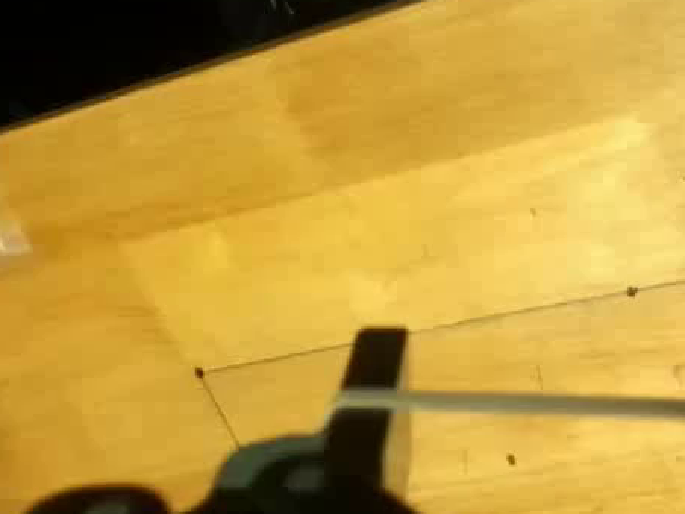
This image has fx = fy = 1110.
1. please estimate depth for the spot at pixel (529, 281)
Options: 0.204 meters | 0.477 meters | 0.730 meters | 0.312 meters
0.477 meters
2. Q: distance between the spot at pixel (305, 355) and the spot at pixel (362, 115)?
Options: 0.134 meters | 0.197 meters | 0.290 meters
0.134 meters
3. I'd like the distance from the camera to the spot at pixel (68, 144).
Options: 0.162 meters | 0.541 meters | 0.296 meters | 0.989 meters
0.541 meters
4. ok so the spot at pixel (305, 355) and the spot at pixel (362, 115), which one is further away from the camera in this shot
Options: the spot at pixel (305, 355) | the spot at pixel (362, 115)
the spot at pixel (305, 355)
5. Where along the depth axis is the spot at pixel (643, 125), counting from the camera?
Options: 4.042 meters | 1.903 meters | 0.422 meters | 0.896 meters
0.422 meters
